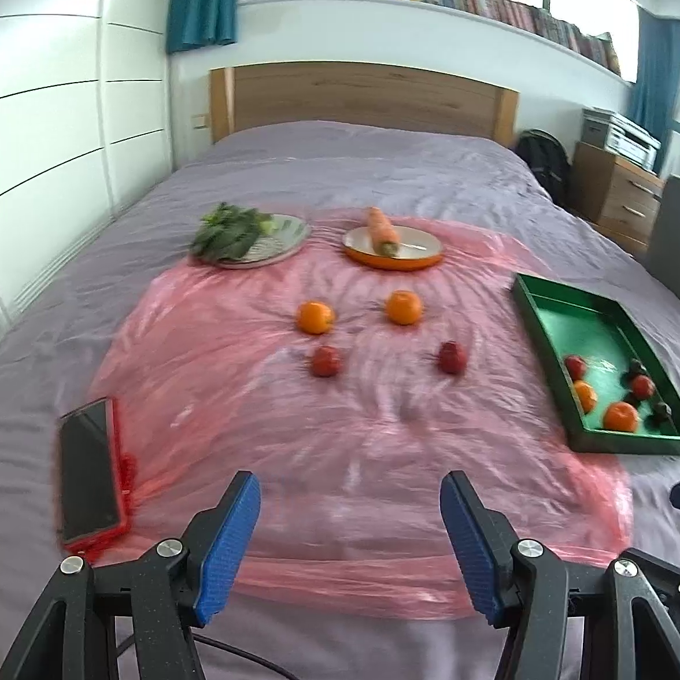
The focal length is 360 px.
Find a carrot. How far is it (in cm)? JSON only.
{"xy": [385, 239], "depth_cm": 51.9}
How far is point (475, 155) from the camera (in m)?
1.21
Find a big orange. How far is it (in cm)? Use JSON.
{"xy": [404, 307], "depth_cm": 41.2}
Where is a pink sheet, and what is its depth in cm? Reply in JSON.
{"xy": [350, 455], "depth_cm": 28.6}
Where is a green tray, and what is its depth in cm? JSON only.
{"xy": [568, 320], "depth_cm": 45.8}
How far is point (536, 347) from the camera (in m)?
0.40
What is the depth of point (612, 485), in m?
0.25
